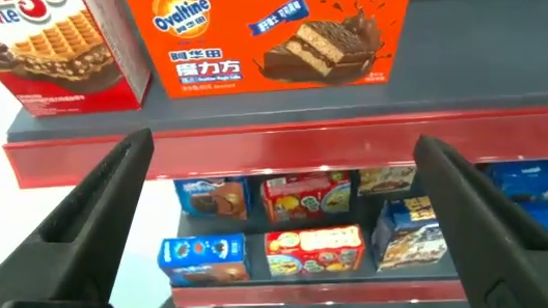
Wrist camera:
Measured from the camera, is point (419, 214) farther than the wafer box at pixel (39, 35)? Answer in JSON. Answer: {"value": true}
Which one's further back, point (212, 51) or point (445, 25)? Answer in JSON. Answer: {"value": "point (445, 25)"}
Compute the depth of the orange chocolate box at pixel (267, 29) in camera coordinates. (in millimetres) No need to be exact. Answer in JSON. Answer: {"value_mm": 215}
